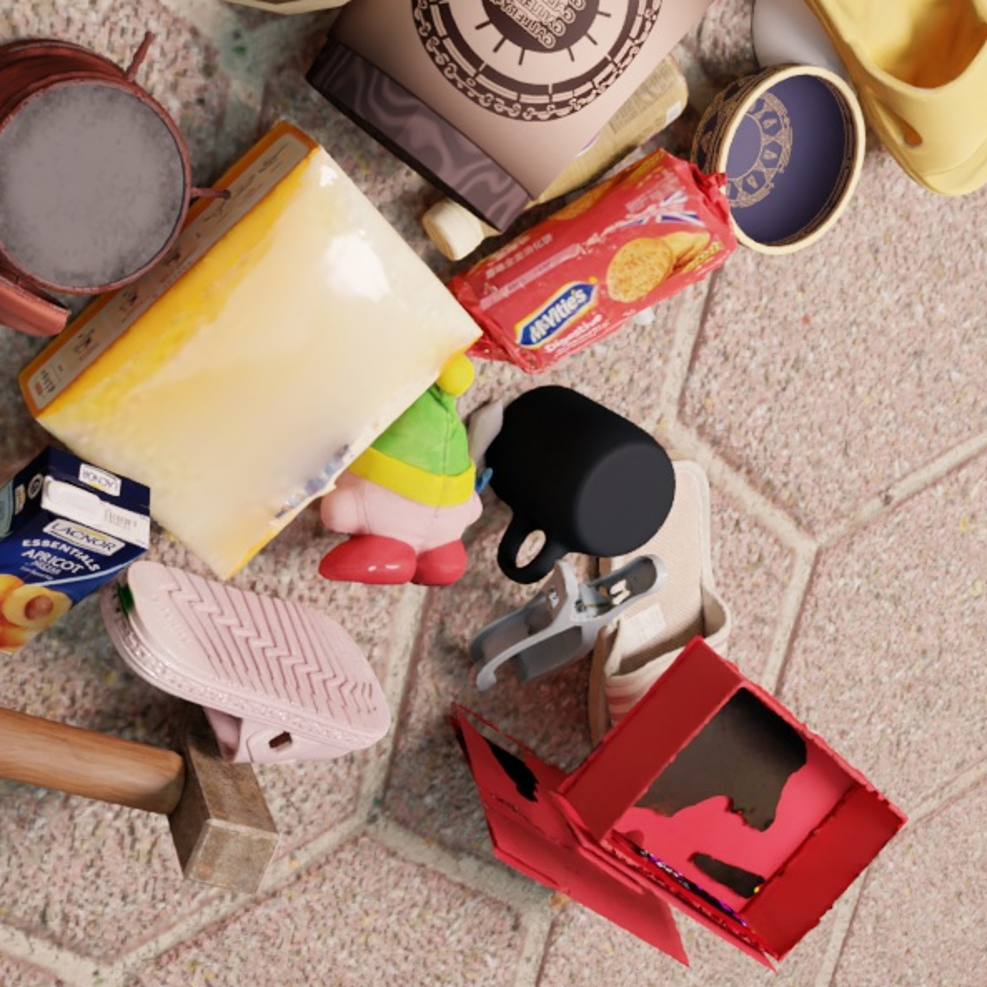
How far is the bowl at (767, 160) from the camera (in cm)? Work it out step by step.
Edges: (778, 66), (778, 255)
Actual size ≈ 11.6 cm
Size in the image = 255 − 66 = 189 px
Focal length ≈ 1530 px
Depth = focal length × actual size ÷ size in the image = 1530 × 11.6 ÷ 189 = 93.9 cm
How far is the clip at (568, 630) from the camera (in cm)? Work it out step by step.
Edges: (484, 689), (640, 555)
Actual size ≈ 12.9 cm
Size in the image = √((640 − 484)² + (689 − 555)²) = 206 px
Depth = focal length × actual size ÷ size in the image = 1530 × 12.9 ÷ 206 = 95.8 cm
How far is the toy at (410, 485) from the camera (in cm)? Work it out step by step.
Edges: (457, 354), (411, 584)
Actual size ≈ 13.6 cm
Size in the image = √((457 − 411)² + (584 − 354)²) = 235 px
Depth = focal length × actual size ÷ size in the image = 1530 × 13.6 ÷ 235 = 88.5 cm
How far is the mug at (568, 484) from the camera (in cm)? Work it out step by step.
Edges: (538, 386), (537, 582)
Actual size ≈ 12.0 cm
Size in the image = √((538 − 537)² + (582 − 386)²) = 196 px
Depth = focal length × actual size ÷ size in the image = 1530 × 12.0 ÷ 196 = 93.7 cm
